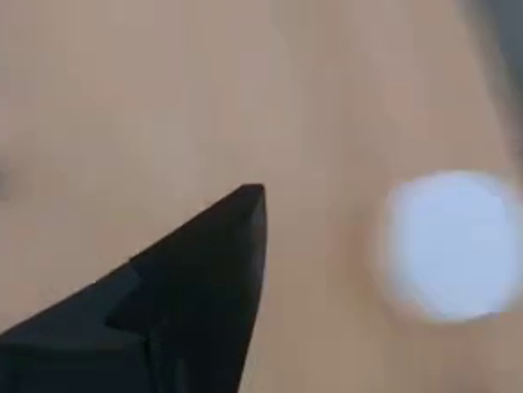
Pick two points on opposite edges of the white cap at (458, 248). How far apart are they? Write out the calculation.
Actual size ≈ 4.4 cm
Endpoints: (458, 172), (458, 321)
Apparent size = 321 - 172 = 149 px
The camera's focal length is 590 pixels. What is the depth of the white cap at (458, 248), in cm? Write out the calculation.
Distance from the camera = focal length · actual size / apparent size = 590 · 4.4 / 149 = 17.4 cm
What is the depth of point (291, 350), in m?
0.229
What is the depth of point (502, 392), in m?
0.232
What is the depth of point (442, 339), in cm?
23.4
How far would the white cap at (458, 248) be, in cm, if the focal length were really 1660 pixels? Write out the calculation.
Distance from the camera = focal length · actual size / apparent size = 1660 · 4.4 / 149 = 49.0 cm
